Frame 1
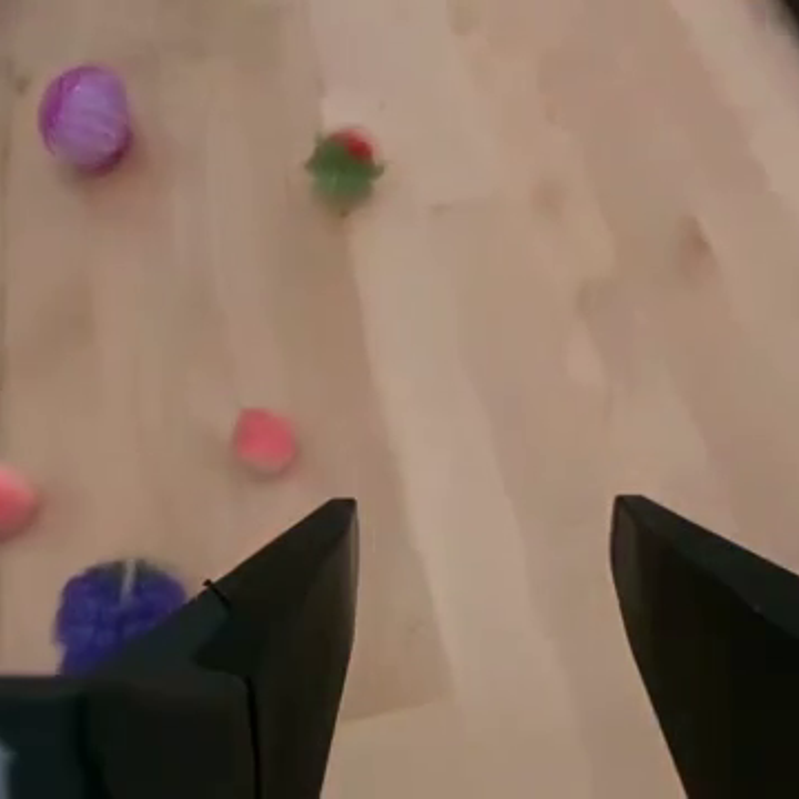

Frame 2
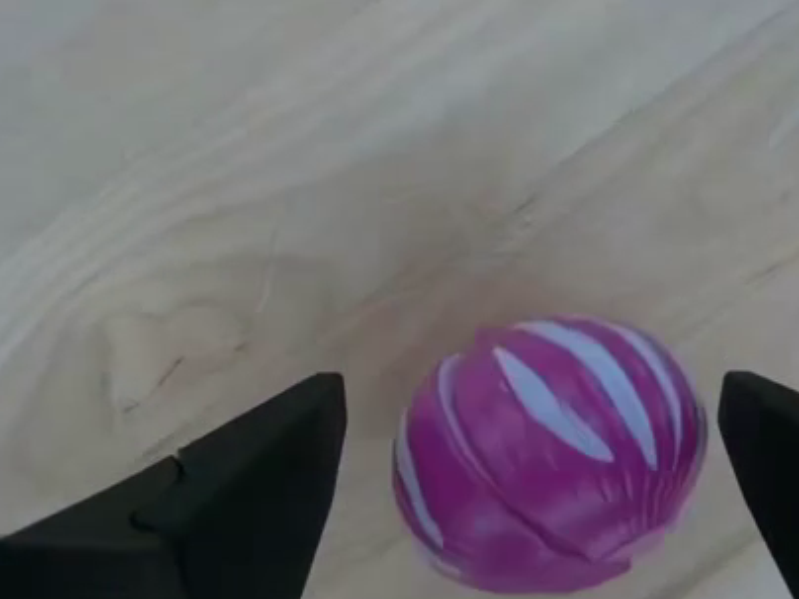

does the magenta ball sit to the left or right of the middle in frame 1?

left

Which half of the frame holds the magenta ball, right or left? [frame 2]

right

